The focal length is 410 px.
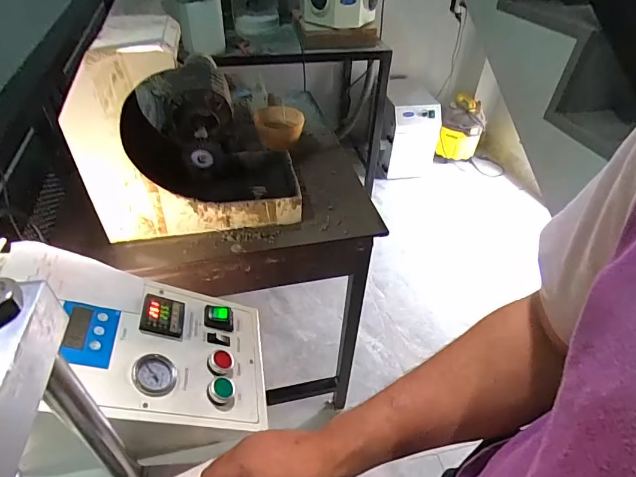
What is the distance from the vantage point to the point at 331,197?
0.873m

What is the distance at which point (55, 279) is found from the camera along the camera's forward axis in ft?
1.430

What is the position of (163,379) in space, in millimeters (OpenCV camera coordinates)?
(-165, 151, 434)

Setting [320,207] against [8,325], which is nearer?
[8,325]

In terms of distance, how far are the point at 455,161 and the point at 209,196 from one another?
5.905 feet

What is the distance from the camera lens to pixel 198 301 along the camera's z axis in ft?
1.750

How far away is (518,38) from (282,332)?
119.3 cm

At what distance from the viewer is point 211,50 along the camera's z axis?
5.800 feet

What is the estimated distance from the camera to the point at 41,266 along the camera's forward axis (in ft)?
1.438

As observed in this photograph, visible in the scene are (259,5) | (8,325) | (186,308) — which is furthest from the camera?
(259,5)

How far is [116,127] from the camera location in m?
0.618

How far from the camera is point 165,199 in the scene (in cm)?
71.8

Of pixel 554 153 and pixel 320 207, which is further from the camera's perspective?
pixel 554 153

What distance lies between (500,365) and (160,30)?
0.674 meters

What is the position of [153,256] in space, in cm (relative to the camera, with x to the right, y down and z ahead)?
(-29.5, 3.3, 72.6)

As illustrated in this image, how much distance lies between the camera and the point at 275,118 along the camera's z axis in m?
1.016

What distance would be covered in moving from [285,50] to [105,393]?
1541 mm

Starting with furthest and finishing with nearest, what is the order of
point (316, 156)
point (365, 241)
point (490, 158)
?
point (490, 158) → point (316, 156) → point (365, 241)

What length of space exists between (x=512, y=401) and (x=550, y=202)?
98.8 cm

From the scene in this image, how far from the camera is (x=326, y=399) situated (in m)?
1.290

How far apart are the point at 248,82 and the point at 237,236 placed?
0.750m

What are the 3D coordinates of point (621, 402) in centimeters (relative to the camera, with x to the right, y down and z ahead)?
(11.2, 6.0, 14.9)
